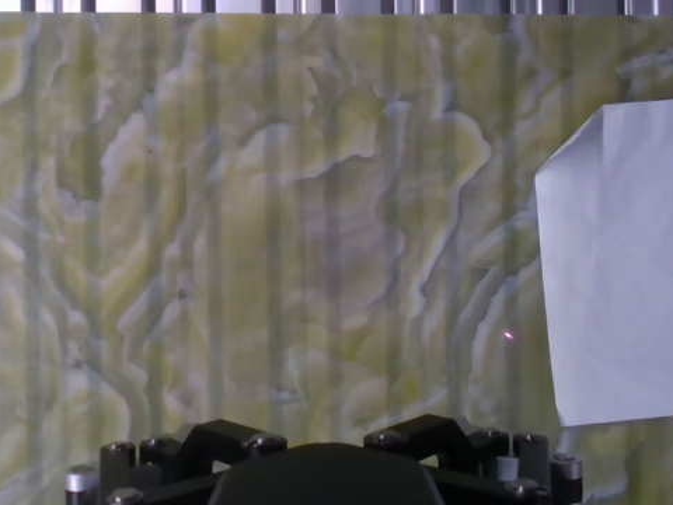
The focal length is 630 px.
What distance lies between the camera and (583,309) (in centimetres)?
42.6

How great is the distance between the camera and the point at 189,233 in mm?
423

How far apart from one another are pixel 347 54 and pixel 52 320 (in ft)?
0.865

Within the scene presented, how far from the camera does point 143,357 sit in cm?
42.3

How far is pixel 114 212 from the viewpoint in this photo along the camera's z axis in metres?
0.422

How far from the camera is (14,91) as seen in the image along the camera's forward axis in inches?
16.51

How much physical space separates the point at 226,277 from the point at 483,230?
0.575ft

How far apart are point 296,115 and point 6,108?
0.191 meters

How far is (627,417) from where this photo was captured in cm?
42.7

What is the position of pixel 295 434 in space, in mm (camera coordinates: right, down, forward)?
(-28, 121, 425)

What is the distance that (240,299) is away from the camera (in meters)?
0.424

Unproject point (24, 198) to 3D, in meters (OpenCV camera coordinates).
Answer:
(-0.206, -0.036, 0.420)

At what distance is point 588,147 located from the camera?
424mm

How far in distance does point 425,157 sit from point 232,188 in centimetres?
13.2

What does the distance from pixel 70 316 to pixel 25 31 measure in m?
0.190

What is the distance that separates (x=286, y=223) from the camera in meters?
0.424

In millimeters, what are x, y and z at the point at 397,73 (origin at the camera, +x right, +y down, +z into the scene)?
(41, -120, 424)

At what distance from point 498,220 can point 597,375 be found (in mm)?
123
